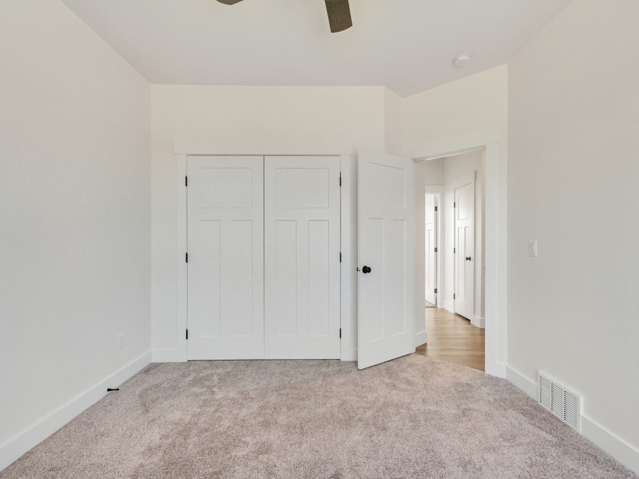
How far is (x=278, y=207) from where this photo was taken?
111 inches

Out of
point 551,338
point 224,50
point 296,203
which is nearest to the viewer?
point 551,338

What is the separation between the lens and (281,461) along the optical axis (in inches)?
59.2

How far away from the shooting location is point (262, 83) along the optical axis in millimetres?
2807

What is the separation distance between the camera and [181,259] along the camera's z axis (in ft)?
9.22

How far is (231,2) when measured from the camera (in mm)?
1507

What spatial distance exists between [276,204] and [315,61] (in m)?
1.22

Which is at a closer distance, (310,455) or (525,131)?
(310,455)

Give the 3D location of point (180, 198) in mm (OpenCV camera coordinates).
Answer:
(-1261, -376, 2804)

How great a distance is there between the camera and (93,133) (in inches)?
84.8

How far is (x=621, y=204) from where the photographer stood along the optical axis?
1485 mm

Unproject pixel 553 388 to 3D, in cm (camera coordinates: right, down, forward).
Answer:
(148, 95, 189)

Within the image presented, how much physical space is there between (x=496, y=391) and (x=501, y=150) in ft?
6.03

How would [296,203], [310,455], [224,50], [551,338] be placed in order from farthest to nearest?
[296,203] → [224,50] → [551,338] → [310,455]

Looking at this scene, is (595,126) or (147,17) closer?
(595,126)

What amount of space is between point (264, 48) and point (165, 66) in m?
0.89

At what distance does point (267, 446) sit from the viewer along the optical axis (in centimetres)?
162

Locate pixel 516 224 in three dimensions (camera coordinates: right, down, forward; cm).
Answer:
(150, -12, 228)

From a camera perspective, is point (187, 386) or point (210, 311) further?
point (210, 311)

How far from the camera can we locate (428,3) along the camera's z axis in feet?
5.89

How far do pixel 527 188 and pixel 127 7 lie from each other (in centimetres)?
289

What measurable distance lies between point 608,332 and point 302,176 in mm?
2338

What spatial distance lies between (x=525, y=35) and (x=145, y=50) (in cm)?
275
